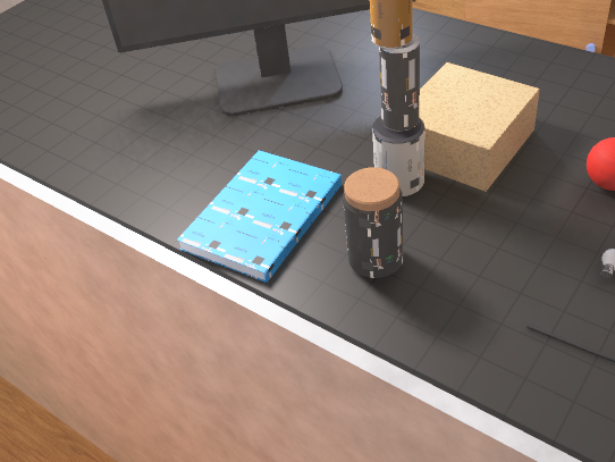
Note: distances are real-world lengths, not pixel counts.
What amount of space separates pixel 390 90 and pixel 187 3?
1.402ft

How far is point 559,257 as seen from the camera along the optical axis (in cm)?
99.0

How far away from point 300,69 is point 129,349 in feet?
1.903

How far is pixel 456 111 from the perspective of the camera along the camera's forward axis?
43.49 inches

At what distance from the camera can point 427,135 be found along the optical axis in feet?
3.583

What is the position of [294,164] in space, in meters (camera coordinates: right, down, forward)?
(-0.020, -0.104, 1.150)

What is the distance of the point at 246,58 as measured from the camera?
140.1cm

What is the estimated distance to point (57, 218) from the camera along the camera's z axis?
980mm

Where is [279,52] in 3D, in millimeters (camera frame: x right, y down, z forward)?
(-50, -319, 1320)

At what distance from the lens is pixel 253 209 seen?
108.7 centimetres

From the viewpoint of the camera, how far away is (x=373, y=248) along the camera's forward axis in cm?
94.9

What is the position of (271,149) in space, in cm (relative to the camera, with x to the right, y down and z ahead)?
(-5.8, -13.4, 121.5)

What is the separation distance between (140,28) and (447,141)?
0.549 meters

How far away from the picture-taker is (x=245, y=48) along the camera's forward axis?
144.7cm

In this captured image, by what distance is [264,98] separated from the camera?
51.28 inches
